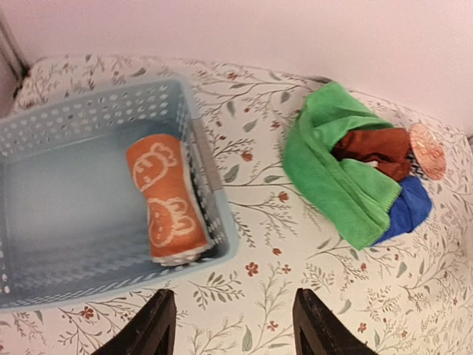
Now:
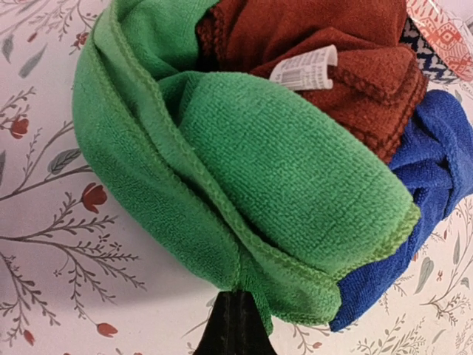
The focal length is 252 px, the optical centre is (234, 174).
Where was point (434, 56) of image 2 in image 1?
[419, 167]
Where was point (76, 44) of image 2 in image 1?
[273, 126]
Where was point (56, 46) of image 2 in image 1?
[262, 122]
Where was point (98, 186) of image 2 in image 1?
[285, 193]
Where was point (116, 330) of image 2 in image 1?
[281, 252]
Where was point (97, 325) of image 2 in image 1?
[273, 249]
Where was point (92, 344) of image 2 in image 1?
[268, 258]
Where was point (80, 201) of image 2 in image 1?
[277, 197]
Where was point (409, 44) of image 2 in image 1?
[409, 160]
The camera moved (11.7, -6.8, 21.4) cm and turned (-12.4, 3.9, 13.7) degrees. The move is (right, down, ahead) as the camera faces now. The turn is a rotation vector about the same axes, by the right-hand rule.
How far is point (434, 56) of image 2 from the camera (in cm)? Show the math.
Same point in image 1: (419, 167)
Lens distortion: too large to triangulate
Depth by eye: about 13.9 cm
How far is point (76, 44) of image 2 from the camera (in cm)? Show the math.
Same point in image 1: (273, 126)
Lens distortion: too large to triangulate
Depth by eye: about 13.6 cm
